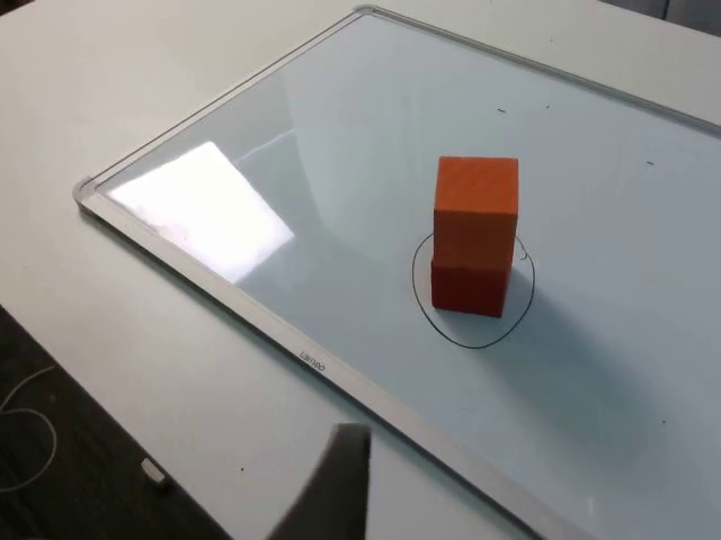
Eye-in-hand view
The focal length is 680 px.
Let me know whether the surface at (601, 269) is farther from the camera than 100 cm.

No

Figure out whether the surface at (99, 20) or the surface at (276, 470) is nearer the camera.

surface at (276, 470)

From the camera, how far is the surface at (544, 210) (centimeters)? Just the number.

53.4

